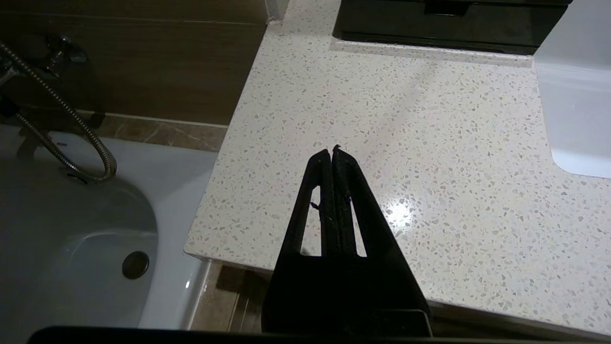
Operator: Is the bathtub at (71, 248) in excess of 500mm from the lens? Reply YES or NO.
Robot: YES.
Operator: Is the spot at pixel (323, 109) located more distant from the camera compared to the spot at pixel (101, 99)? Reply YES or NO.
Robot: NO.
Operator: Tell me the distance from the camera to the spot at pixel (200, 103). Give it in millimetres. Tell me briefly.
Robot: Roughly 605mm.
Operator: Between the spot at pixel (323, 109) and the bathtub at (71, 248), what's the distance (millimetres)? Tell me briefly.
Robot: Estimated: 1003mm.
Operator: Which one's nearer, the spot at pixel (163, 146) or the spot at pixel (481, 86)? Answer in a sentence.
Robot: The spot at pixel (481, 86) is the nearer one.
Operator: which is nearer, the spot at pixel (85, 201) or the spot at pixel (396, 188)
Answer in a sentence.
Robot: The spot at pixel (396, 188) is closer.
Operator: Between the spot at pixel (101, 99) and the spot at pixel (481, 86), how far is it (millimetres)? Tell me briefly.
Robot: Straight line: 708mm.
